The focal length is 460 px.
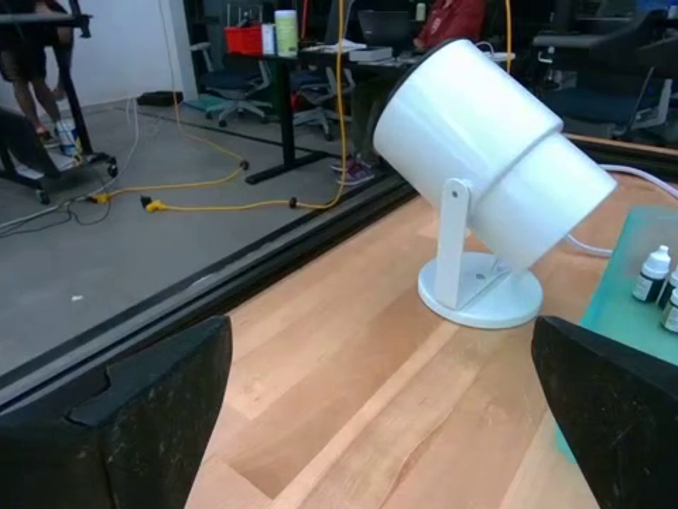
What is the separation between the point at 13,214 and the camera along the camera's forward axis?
8.361 ft

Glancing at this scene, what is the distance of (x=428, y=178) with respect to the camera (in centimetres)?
32.9

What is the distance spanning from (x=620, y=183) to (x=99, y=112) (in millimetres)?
4745

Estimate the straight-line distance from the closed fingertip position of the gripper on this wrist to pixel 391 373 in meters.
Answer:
0.22

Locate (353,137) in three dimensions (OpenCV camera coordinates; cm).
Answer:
(7.9, -62.0, 244.3)

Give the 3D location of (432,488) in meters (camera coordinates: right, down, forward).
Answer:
(0.050, 0.125, 0.241)

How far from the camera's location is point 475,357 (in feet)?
1.08

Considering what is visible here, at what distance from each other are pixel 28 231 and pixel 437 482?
8.961ft

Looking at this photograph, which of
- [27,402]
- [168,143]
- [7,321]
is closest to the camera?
[27,402]

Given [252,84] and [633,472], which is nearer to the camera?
[633,472]

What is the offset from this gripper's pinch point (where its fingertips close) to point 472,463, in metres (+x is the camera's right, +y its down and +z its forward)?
(0.064, 0.097, 0.145)

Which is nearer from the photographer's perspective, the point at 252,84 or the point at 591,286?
the point at 591,286

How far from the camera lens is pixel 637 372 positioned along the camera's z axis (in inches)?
2.91

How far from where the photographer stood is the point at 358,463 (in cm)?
25.6

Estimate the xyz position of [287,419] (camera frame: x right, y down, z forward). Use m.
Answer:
(-0.032, 0.103, 0.284)

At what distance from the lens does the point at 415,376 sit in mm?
313

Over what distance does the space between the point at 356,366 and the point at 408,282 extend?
121 mm

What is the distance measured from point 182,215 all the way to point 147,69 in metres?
2.28

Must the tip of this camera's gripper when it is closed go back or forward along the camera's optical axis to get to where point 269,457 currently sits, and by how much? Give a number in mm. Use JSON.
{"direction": "forward", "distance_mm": 152}

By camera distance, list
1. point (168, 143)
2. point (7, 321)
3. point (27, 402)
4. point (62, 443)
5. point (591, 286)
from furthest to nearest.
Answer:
point (168, 143) → point (7, 321) → point (591, 286) → point (27, 402) → point (62, 443)

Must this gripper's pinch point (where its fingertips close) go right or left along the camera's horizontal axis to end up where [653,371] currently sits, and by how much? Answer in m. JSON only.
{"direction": "right", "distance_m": 0.041}

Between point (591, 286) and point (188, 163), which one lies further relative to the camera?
point (188, 163)

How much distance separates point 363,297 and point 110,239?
222.5 centimetres

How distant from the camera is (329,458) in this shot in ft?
0.85

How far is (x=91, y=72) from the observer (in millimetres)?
3844

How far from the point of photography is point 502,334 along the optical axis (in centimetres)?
35.1

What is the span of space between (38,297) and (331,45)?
1.73 m
